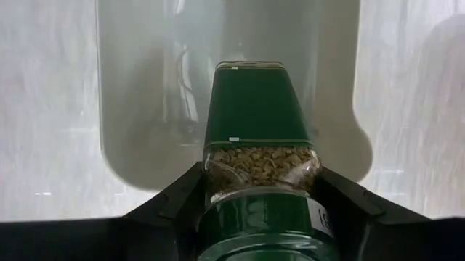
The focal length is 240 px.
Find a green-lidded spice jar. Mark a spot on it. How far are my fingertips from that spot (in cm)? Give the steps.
Where the fingertips would meet: at (256, 171), depth ~ 10.9 cm
Green-lidded spice jar: at (260, 225), depth ~ 6.5 cm
Ahead = object depth - fingertip depth = 6.5 - 10.9 = -4.4 cm
Right of the fingertips ~ -0.3 cm
Down from the fingertips ~ 0.7 cm
Straight-line distance = sqrt(ahead**2 + right**2 + down**2) = sqrt((-4.4)**2 + (-0.3)**2 + 0.7**2) = 4.5 cm
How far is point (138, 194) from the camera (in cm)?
21.4
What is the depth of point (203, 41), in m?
0.203
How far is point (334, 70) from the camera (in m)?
0.206
